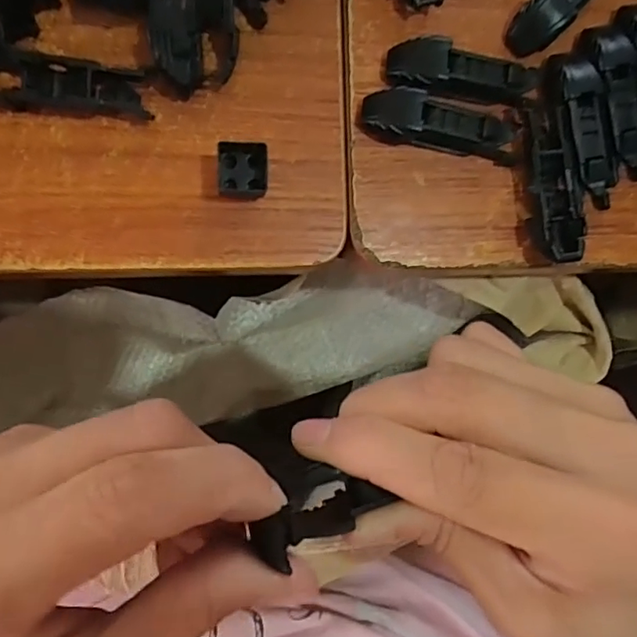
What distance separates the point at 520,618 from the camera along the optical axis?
139 mm

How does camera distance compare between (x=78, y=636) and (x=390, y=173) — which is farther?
(x=390, y=173)

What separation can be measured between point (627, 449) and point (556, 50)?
20.8 cm

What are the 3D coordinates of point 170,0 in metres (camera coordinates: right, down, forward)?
(-0.057, -0.123, 0.219)

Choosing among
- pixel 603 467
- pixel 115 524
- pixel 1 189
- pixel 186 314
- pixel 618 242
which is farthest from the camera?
pixel 186 314

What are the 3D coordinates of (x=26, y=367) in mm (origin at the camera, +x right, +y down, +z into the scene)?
(-152, 26, 295)

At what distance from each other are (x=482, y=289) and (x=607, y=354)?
0.10 meters

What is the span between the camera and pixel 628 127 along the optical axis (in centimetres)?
26.0

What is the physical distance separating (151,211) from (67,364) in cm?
13.9

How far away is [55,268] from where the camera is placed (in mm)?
228

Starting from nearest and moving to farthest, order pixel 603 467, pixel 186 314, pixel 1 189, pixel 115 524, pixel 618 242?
pixel 115 524 → pixel 603 467 → pixel 1 189 → pixel 618 242 → pixel 186 314

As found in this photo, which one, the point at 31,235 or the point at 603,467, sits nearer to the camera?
the point at 603,467

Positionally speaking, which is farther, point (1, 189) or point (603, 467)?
point (1, 189)

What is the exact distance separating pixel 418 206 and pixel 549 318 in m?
0.13

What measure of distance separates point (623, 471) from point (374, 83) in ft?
0.62

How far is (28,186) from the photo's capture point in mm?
227

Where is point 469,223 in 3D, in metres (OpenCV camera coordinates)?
(0.069, -0.044, 0.259)

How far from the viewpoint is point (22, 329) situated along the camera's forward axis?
286 millimetres

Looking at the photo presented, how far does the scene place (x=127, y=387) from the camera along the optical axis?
0.35 metres

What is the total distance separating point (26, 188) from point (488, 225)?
0.20 m

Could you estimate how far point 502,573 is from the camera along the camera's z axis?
0.14 m

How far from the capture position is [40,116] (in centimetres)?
22.7

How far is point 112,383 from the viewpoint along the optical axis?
0.34m
